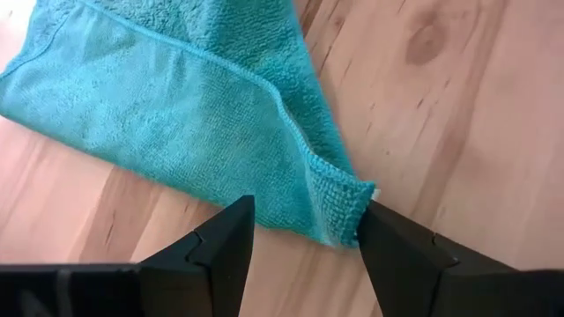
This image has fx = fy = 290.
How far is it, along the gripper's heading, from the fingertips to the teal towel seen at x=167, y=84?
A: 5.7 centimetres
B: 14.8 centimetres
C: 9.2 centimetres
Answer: C: 9.2 centimetres
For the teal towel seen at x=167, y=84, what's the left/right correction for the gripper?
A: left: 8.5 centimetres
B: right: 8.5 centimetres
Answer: A: left: 8.5 centimetres
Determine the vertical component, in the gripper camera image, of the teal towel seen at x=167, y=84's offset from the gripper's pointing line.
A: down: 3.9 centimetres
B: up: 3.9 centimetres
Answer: B: up: 3.9 centimetres
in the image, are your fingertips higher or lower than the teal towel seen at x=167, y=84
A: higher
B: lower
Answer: B: lower
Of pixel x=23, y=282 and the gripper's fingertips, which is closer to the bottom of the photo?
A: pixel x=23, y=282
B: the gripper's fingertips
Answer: A: pixel x=23, y=282
